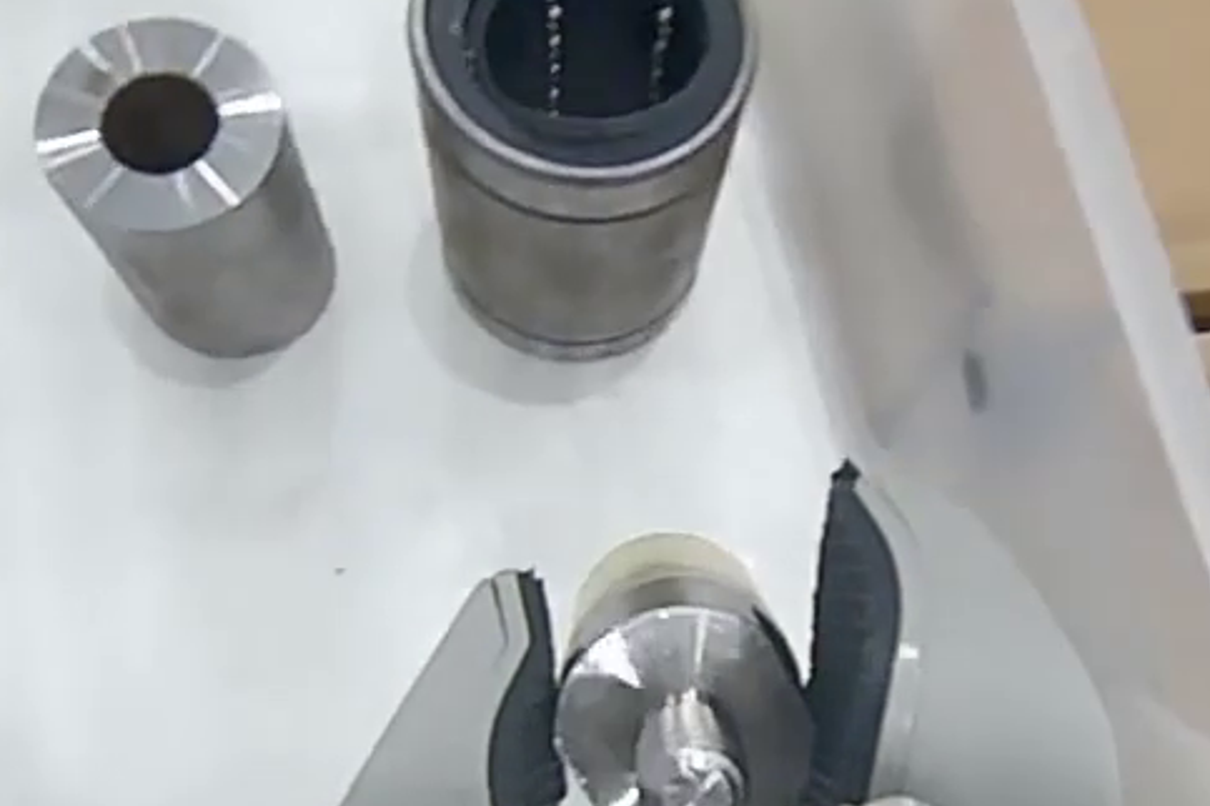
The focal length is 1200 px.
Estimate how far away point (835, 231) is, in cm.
23.5
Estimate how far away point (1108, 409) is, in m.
0.157
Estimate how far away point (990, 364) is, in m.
0.186
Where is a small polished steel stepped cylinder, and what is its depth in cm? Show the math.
Position in the image: (161, 136)
Opposite edges: (93, 38), (307, 328)
Apparent span = √((307 − 93)² + (328 − 38)²) = 360 px
Physical span ≈ 5.9 cm
Distance from the camera = focal length × physical span ÷ apparent span = 1200 × 5.9 ÷ 360 = 19.7 cm
